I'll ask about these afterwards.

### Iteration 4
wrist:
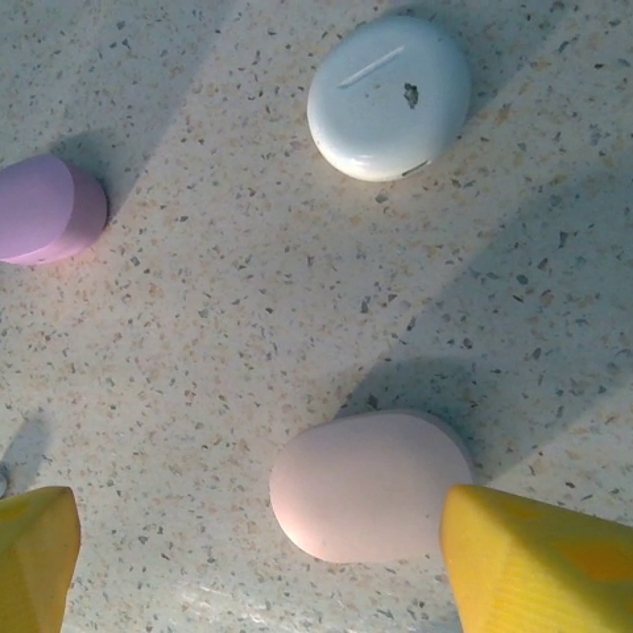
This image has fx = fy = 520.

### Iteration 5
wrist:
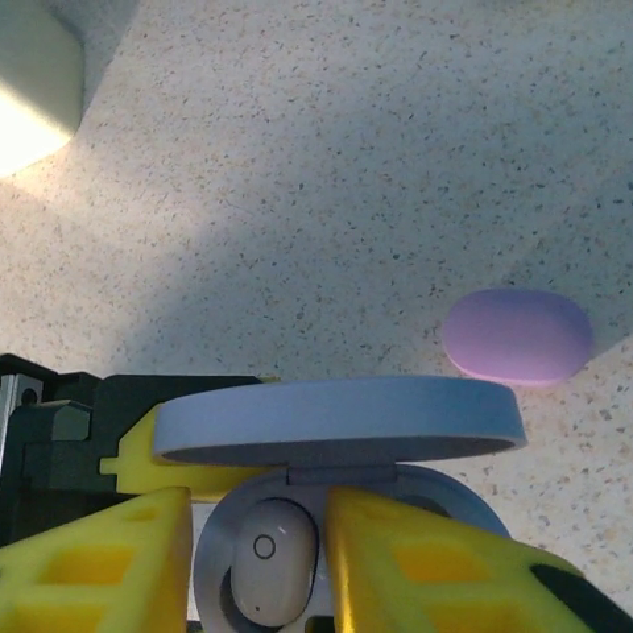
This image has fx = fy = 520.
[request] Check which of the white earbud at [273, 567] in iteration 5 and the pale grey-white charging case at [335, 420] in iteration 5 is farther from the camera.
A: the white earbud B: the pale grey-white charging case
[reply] A
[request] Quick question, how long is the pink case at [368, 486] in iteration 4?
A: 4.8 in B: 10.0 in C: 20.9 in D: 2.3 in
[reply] D
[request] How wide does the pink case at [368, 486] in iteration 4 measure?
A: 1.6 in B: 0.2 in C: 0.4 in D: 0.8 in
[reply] A
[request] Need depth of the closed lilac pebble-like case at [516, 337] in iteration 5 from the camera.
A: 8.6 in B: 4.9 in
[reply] A
